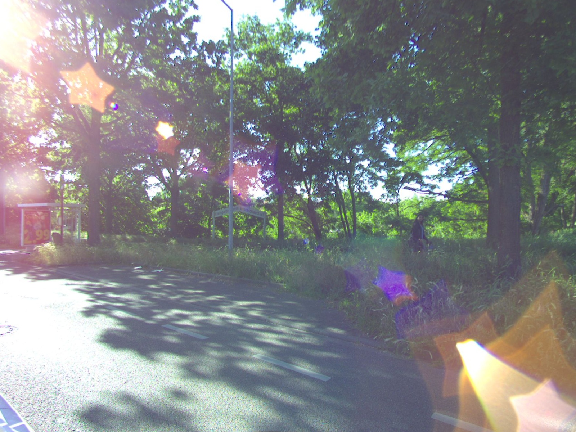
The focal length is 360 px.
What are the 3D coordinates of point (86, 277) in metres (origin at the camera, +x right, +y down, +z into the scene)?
(-5.77, 1.72, 10.08)

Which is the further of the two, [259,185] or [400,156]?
[400,156]

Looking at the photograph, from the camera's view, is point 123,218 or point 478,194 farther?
point 123,218

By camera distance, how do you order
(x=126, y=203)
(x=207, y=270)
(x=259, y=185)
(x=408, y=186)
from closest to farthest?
1. (x=207, y=270)
2. (x=259, y=185)
3. (x=408, y=186)
4. (x=126, y=203)

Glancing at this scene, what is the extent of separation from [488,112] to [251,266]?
663cm

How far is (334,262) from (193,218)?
19895 mm

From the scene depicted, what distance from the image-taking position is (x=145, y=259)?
12.2m

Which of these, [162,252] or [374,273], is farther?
[162,252]

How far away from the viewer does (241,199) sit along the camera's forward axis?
30.1m

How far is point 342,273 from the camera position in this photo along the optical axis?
7.38 m

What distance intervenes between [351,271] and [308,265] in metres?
0.93

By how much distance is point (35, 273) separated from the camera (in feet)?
36.0

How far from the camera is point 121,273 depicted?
10.8m

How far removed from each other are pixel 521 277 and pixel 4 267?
15246 millimetres

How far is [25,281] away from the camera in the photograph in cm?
937

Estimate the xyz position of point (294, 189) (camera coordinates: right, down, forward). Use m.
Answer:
(0.41, -1.60, 22.53)

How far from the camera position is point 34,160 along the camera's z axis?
76.0 feet

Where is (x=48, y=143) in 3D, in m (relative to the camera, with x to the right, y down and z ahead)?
(-16.56, -4.89, 24.10)

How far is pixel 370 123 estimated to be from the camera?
15.2ft

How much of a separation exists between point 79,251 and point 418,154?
76.0 ft

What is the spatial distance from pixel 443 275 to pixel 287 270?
384 centimetres

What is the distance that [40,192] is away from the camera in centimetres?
5690

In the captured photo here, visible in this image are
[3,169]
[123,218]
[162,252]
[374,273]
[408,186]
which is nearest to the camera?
[374,273]
